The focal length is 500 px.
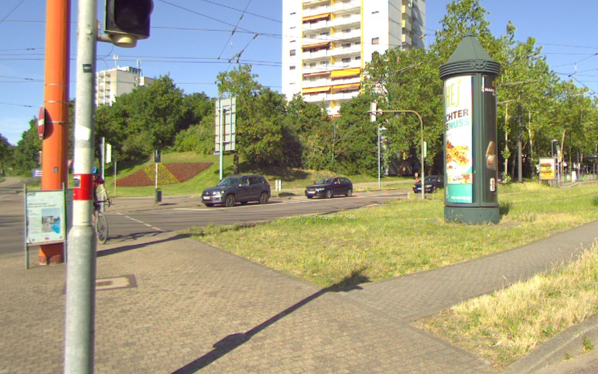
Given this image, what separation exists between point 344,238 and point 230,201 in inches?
643

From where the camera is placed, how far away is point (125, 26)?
10.2ft

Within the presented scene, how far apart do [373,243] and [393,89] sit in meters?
63.0

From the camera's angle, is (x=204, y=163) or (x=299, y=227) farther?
(x=204, y=163)

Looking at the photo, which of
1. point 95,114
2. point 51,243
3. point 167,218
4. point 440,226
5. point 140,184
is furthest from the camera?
point 95,114

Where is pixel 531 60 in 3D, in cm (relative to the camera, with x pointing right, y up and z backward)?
(2230, 1160, -4657)

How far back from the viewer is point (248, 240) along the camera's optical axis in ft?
35.0

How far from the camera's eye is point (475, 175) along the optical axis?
1361 centimetres

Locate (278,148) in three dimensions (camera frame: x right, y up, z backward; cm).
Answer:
(-214, 385, -5272)

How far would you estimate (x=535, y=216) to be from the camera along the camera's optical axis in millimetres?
13826

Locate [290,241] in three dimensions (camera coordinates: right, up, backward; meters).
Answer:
(-0.17, -1.10, -10.76)

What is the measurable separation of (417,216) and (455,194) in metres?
1.22

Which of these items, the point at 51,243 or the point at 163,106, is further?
the point at 163,106

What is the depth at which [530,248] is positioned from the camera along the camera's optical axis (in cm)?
881

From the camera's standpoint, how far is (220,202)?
88.7 feet

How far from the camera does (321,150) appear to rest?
61486 millimetres

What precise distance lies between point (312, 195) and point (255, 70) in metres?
25.3

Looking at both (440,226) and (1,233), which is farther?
(1,233)

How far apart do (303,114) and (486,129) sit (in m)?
50.8

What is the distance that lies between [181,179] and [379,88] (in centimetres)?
3568

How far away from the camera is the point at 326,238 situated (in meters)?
11.2

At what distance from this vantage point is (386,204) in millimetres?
21367

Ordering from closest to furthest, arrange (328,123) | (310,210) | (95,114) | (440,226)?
(440,226)
(310,210)
(95,114)
(328,123)
